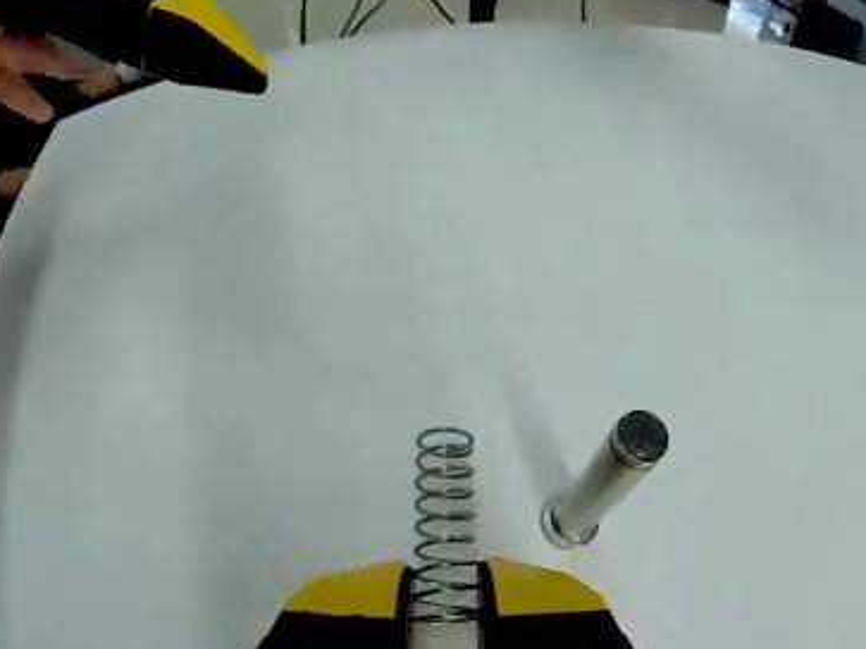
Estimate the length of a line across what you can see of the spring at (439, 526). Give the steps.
Physical size ≈ 1.7 cm
Edges: (416, 526), (475, 526)
Size in the image = 475 - 416 = 59 px
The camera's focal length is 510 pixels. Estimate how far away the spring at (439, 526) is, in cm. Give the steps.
Depth = focal length × physical size / size in the image = 510 × 1.7 / 59 = 14.7 cm
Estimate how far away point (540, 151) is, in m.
0.24
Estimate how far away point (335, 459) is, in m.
0.15
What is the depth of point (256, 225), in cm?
21.2
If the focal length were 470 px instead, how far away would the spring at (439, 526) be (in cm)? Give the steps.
Depth = focal length × physical size / size in the image = 470 × 1.7 / 59 = 13.5 cm
